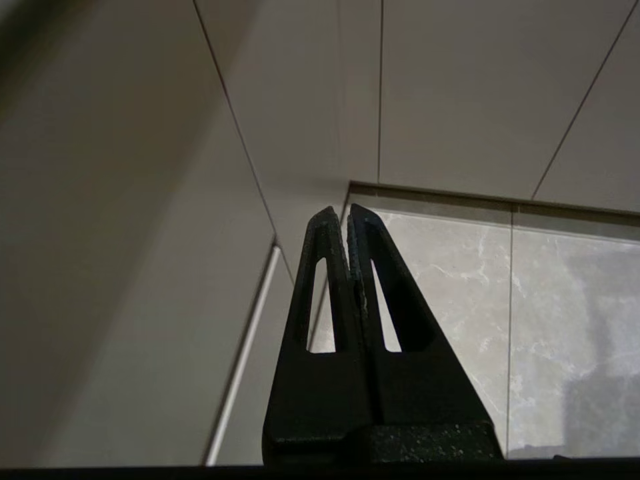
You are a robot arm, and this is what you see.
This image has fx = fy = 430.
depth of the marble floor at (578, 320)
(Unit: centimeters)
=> about 88.3 cm
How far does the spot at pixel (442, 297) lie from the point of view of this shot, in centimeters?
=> about 93.2 cm
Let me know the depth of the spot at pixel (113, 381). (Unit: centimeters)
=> about 24.9 cm
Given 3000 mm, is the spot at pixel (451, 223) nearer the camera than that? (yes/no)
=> yes
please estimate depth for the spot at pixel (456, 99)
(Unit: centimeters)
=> about 73.8 cm
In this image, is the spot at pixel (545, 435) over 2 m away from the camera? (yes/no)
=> no
